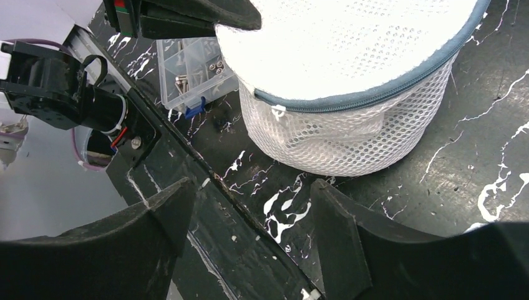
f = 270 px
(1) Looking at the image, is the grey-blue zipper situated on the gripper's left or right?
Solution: Right.
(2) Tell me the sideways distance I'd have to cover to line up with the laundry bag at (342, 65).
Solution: Right 51 mm.
